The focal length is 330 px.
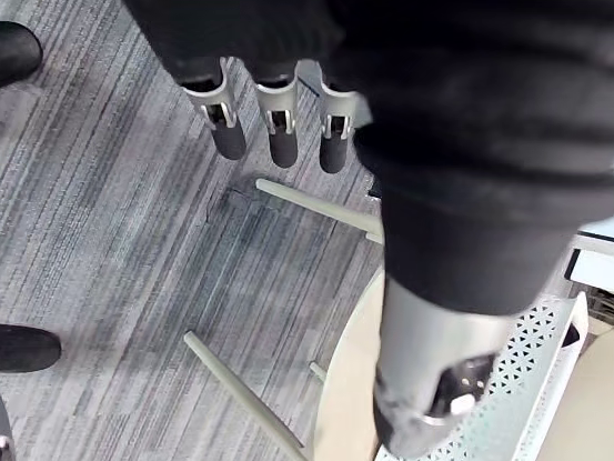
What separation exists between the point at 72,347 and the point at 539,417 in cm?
75.2

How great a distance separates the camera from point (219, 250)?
67.9 cm

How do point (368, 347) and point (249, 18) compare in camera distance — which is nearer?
point (249, 18)

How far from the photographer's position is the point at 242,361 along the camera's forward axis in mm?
786

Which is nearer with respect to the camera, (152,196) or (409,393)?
(409,393)

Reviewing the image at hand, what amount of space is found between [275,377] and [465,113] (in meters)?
0.917

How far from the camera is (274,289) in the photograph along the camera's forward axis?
0.787 metres

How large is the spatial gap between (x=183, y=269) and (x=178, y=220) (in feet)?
0.318

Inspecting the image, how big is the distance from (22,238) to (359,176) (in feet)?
2.206

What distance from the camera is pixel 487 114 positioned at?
0.149 feet

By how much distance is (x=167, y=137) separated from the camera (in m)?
0.568

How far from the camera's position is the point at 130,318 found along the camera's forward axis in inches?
24.21

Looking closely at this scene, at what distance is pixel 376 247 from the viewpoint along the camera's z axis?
98.4 centimetres

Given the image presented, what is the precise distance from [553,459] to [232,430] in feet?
2.170

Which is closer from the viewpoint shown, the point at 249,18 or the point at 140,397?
the point at 249,18

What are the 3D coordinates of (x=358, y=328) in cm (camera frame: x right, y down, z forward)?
(5.8, 11.0, 37.8)

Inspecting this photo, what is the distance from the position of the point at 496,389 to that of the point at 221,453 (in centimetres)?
71.0

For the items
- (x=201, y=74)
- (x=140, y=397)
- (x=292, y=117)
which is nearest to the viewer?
(x=201, y=74)

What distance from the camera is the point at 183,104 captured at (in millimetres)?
569

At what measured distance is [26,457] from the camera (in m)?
0.573

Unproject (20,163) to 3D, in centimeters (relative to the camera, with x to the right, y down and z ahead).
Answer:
(-39.4, -9.2, 47.5)

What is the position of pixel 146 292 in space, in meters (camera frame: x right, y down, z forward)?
(-0.290, 0.112, 0.618)

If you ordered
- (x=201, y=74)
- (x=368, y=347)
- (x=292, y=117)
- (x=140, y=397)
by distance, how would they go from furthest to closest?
(x=140, y=397), (x=368, y=347), (x=292, y=117), (x=201, y=74)
